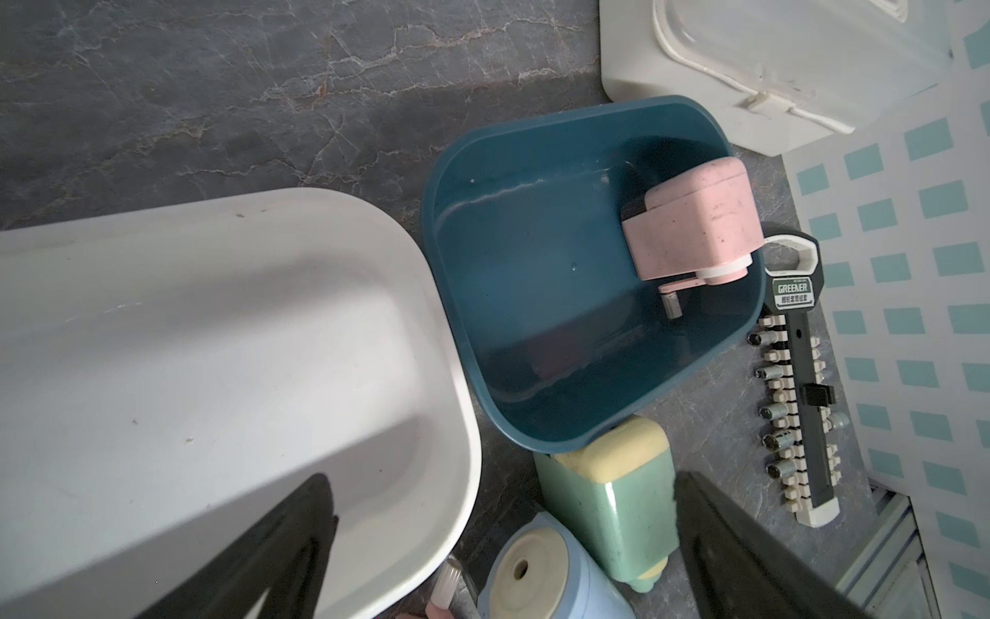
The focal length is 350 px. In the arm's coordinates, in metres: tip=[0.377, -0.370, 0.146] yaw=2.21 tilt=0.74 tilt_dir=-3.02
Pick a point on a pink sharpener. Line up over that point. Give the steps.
Pink sharpener: pixel (696, 233)
Where the gripper would land: (413, 422)
Gap right in the picture ≈ 0.170 m
Gap up in the picture ≈ 0.113 m
Picture right, in the arm's axes = (cos(yaw), sin(yaw)) = (cos(2.21), sin(2.21)) = (-0.597, 0.803)
Picture up, in the arm's axes = (-sin(yaw), cos(yaw)) = (-0.803, -0.597)
Move = gap right * picture right + gap up * picture up = 0.170 * (-0.597, 0.803) + 0.113 * (-0.803, -0.597) = (-0.192, 0.069) m
New position = tip + move = (0.377, -0.370) + (-0.192, 0.069) = (0.185, -0.301) m
Distance to move = sqrt((-0.192)^2 + 0.069^2) = 0.204 m
Lined up before moving (within 0.02 m)? 0.204 >= 0.02, so no
